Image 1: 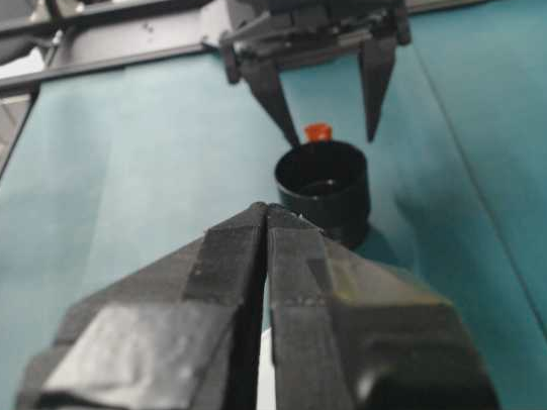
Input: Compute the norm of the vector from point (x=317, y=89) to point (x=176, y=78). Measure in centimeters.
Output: 18.6 centimeters
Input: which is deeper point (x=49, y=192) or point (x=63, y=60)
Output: point (x=63, y=60)
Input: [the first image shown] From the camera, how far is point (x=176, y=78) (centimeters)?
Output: 77.5 centimeters
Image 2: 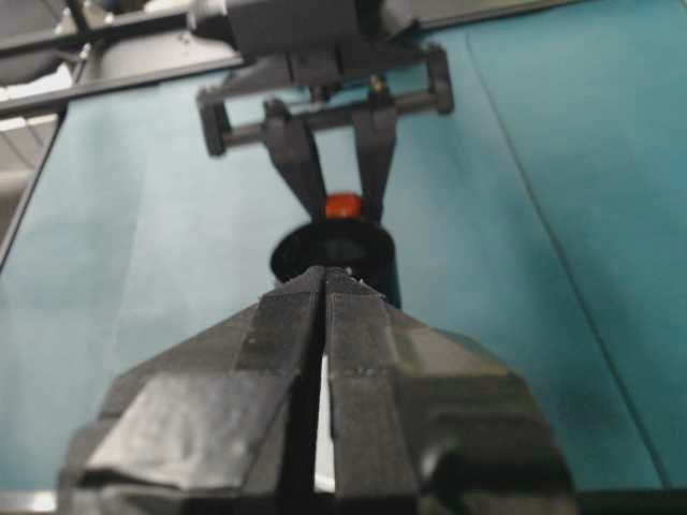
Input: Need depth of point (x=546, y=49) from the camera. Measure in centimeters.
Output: 70.7 centimeters
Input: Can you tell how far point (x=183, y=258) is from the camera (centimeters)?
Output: 55.4 centimeters
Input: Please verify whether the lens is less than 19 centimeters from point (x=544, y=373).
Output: no
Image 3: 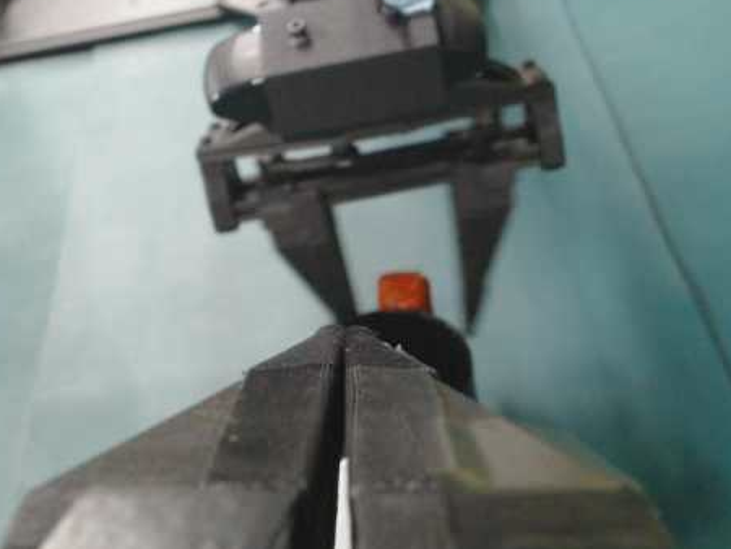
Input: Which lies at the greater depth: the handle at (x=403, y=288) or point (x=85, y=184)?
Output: point (x=85, y=184)
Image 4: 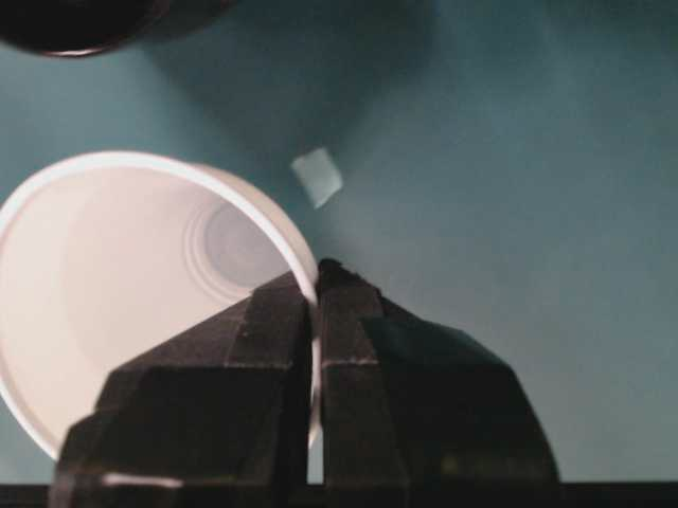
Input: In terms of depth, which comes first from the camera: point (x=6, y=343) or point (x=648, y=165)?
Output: point (x=6, y=343)
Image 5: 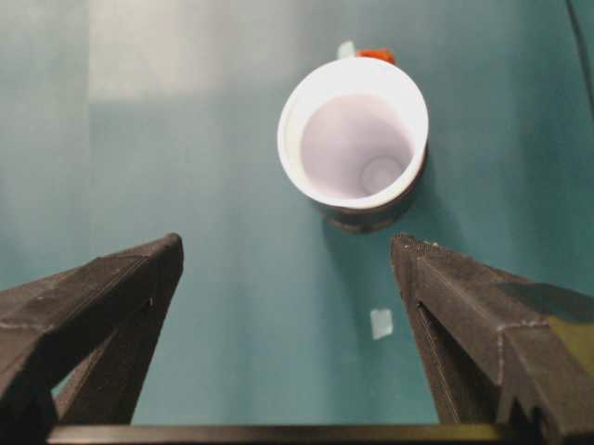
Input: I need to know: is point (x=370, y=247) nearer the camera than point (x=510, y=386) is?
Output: no
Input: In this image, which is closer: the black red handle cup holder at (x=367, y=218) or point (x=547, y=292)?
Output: point (x=547, y=292)
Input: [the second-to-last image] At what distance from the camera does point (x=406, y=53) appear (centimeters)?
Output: 20.1 centimeters
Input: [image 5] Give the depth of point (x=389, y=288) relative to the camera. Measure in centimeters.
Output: 35.6 centimeters
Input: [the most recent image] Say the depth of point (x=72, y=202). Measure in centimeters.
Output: 39.3 centimeters
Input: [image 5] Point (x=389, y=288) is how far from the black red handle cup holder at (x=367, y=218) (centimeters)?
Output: 5.7 centimeters
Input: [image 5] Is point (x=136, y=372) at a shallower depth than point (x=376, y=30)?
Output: yes
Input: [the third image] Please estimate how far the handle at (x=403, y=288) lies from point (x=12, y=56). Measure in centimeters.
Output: 51.7 centimeters
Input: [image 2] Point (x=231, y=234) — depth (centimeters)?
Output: 56.7 centimeters
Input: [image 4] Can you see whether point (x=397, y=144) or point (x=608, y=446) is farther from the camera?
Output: point (x=608, y=446)
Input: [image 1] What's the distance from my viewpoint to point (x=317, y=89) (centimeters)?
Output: 69.5 centimeters
